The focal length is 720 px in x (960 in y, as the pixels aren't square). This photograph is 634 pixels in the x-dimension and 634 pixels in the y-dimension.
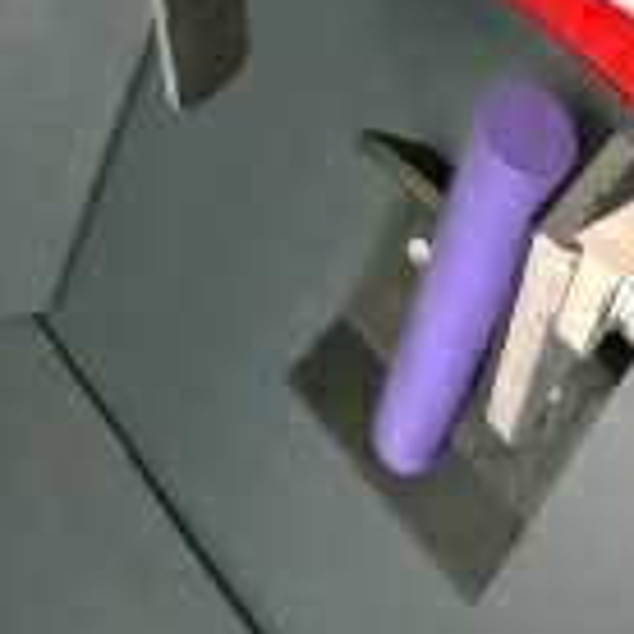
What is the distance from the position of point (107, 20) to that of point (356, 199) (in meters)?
0.167

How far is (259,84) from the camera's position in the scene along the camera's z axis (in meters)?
0.393

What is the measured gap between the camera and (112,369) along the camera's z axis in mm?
463

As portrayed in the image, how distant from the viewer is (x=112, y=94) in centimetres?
42.9

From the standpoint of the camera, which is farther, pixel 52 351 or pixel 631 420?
pixel 52 351

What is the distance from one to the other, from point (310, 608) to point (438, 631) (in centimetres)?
7.6

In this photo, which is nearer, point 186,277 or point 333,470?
point 333,470

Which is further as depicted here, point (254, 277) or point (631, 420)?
point (254, 277)

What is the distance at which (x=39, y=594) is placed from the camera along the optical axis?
1.373ft

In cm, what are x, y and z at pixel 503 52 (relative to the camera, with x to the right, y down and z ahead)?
(8.4, -9.0, 32.8)

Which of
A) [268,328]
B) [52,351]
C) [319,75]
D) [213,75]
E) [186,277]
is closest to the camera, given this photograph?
[213,75]

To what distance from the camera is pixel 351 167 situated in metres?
0.369

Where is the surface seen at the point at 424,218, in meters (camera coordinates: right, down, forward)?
(0.051, -0.035, 0.344)

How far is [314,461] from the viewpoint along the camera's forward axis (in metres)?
0.392

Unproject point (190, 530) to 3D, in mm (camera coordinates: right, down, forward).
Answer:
(-78, 99, 440)

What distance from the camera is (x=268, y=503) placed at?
1.341 ft

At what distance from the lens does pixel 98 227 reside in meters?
0.461

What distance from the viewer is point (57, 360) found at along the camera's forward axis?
18.77 inches

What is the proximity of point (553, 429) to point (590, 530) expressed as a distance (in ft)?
0.128

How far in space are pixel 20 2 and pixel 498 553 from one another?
33.6cm

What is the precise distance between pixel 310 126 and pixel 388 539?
0.168 metres

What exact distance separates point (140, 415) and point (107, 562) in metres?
0.071

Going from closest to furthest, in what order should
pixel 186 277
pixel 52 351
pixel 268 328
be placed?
pixel 268 328, pixel 186 277, pixel 52 351
